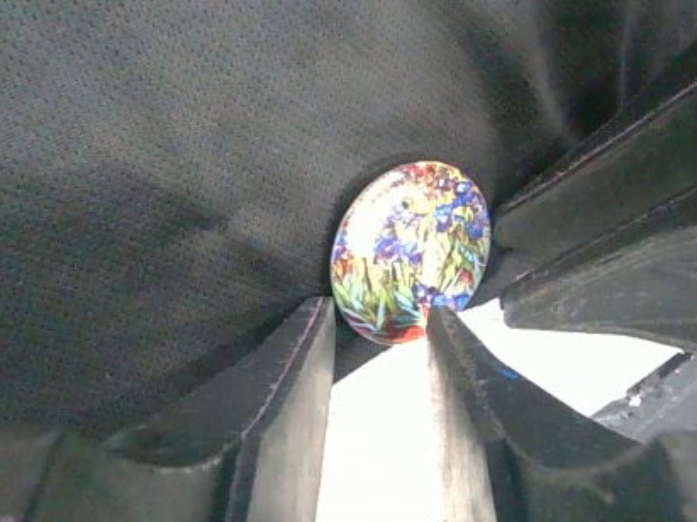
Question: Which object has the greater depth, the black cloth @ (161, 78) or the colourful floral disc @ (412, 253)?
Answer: the colourful floral disc

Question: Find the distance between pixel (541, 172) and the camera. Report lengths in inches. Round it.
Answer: 7 inches

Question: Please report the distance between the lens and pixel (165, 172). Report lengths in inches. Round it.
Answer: 5 inches

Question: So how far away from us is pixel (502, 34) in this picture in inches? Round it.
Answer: 6 inches

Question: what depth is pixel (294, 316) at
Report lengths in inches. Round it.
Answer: 5 inches

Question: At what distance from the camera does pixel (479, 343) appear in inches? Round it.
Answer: 5 inches

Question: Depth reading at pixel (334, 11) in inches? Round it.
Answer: 5 inches

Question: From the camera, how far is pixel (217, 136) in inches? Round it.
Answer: 5 inches

